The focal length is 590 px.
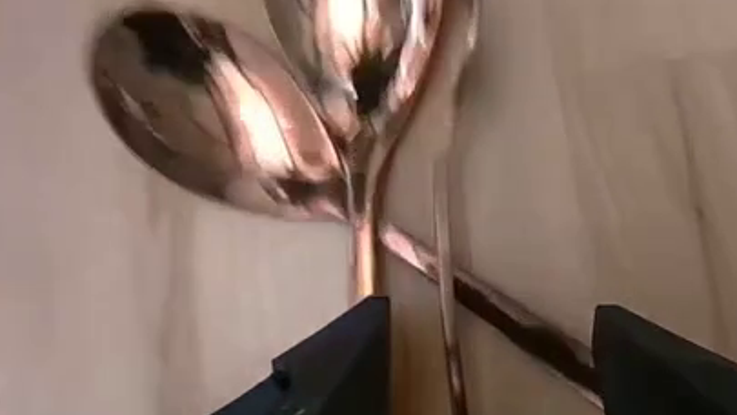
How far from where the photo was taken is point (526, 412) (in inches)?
4.29

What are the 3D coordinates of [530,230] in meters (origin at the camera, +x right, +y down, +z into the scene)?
(0.033, 0.005, 0.116)

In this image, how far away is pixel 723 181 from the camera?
112 millimetres

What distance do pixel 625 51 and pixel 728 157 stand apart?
31mm

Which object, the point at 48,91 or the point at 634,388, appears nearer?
the point at 634,388

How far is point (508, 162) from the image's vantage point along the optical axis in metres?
0.12

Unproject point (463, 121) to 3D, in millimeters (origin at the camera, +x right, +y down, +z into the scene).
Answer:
(20, -18, 123)

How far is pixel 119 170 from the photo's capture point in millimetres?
134

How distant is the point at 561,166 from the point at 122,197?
0.09 m

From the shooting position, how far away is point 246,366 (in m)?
0.12

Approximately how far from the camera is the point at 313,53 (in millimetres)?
122

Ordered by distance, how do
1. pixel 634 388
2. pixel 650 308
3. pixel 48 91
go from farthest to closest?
pixel 48 91 > pixel 650 308 > pixel 634 388

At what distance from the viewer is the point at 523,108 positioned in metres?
0.12

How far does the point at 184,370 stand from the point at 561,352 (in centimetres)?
7.5

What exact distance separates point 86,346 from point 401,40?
3.48 inches

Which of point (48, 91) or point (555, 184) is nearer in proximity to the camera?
point (555, 184)

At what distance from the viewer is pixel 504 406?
11.0 centimetres

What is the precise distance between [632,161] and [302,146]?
0.07m

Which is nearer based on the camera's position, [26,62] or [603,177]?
[603,177]

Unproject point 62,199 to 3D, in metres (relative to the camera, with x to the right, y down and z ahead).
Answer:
(-0.064, -0.002, 0.134)

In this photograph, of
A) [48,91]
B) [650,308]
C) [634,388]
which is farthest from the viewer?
[48,91]

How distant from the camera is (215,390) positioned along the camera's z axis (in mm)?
120

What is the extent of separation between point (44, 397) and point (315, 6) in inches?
3.75
